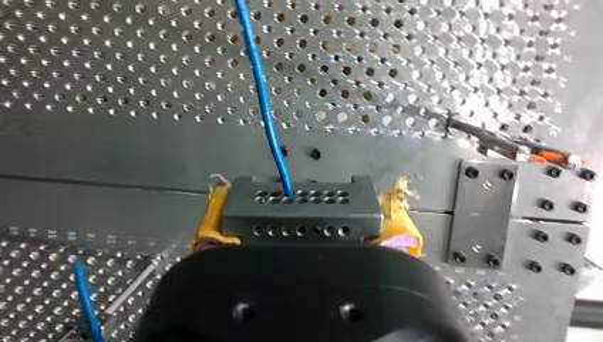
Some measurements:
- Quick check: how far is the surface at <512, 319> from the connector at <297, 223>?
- 38.5 centimetres.
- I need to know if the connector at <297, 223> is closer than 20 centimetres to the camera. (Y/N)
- Y.
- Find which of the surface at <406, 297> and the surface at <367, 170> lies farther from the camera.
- The surface at <367, 170>.
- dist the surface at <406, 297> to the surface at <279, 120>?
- 32.1 centimetres.
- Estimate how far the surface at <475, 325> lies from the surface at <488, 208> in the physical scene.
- 12.0 centimetres.
